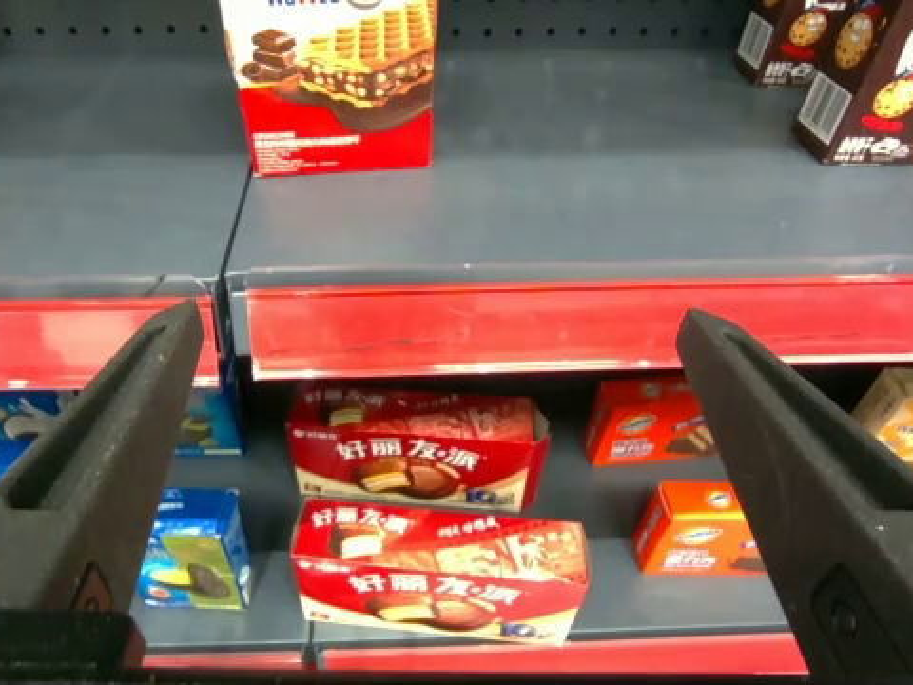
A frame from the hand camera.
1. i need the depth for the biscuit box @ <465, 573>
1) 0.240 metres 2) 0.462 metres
2
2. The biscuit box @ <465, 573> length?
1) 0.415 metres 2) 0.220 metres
2
